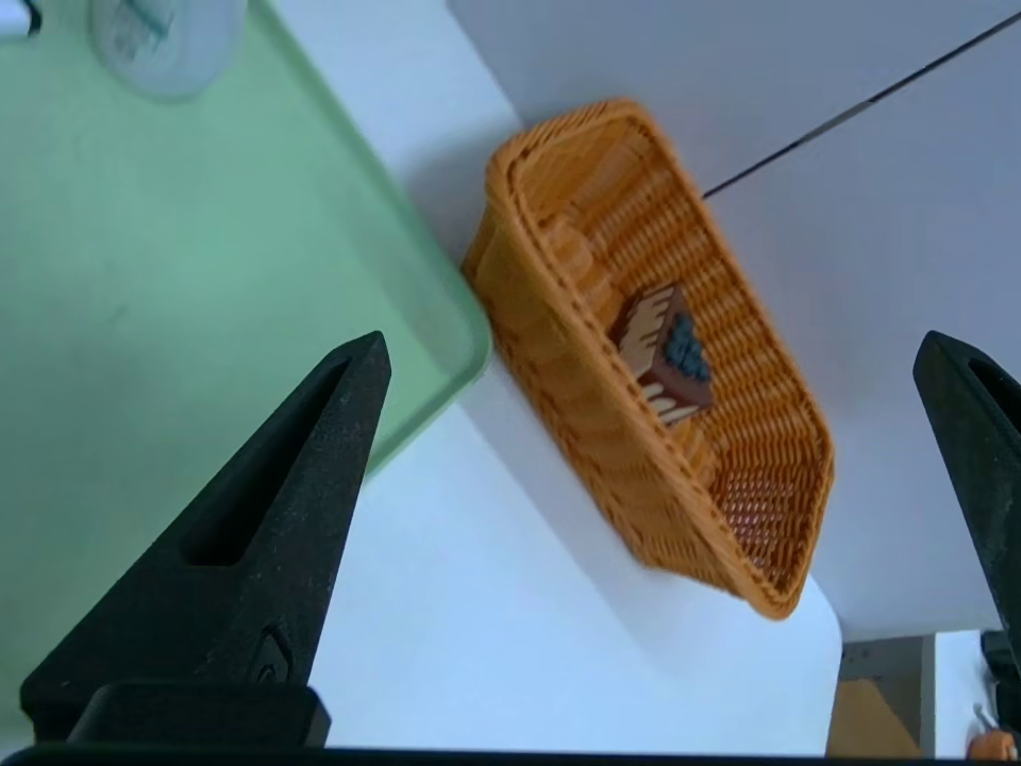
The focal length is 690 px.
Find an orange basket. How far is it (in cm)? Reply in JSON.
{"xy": [615, 203], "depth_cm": 47.6}
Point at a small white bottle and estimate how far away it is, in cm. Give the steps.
Pixel: (162, 38)
Edges: (97, 48), (231, 48)
Size in pixels = 231 - 97 = 134 px
Physical size ≈ 5.2 cm
Depth = focal length · physical size / size in pixels = 690 · 5.2 / 134 = 26.8 cm
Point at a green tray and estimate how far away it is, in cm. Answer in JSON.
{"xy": [162, 246], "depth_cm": 27.4}
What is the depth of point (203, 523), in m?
0.077
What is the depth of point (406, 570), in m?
0.311
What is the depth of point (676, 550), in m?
0.393
